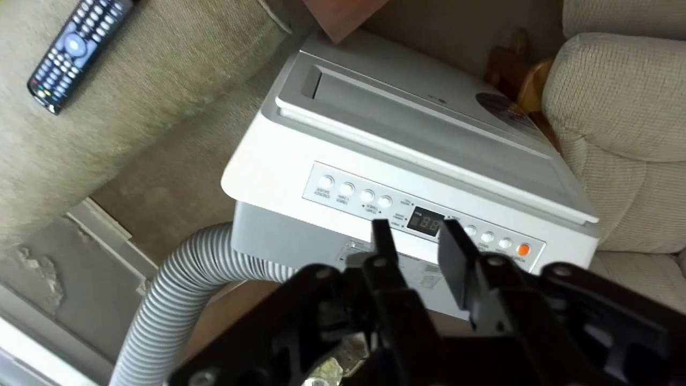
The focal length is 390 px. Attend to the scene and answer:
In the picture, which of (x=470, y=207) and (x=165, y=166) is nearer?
(x=470, y=207)

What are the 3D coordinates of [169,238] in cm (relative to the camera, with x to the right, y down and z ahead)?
(-66.4, 16.2, 148.6)

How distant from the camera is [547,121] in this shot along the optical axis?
0.830 m

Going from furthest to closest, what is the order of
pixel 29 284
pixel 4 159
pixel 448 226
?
pixel 29 284
pixel 4 159
pixel 448 226

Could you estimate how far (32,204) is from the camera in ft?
2.068

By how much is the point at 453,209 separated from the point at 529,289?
382 mm

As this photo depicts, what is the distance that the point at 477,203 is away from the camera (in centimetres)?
47.7

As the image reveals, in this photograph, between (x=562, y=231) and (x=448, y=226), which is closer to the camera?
(x=448, y=226)

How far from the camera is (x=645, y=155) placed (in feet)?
2.682

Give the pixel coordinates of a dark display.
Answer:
[423, 221]

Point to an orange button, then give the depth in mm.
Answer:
(523, 250), 500 mm

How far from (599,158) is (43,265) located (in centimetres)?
151.7

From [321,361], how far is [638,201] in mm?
1016

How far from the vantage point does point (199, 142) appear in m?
1.285

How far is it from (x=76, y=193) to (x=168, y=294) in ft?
0.928

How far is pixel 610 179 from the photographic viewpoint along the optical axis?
2.802 ft

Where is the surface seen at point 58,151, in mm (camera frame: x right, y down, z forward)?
(-416, -64, 571)

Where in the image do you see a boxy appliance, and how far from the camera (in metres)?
(268, 155), 0.438 metres

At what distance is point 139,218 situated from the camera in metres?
1.436

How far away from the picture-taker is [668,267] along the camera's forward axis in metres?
0.944
